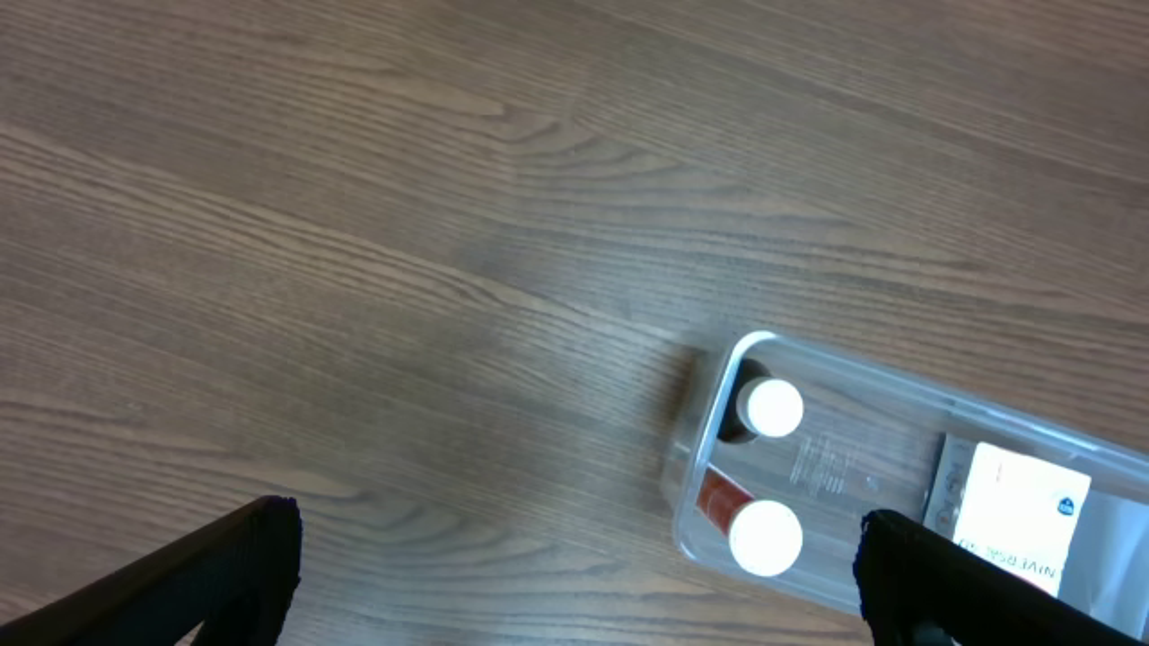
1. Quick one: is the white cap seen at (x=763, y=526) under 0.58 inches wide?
Nope
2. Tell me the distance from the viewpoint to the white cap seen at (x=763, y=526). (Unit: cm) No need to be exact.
27 centimeters.
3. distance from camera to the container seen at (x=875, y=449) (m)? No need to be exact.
I'd say 0.42 meters.
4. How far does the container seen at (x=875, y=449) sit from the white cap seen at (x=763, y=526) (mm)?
The distance is about 199 millimeters.
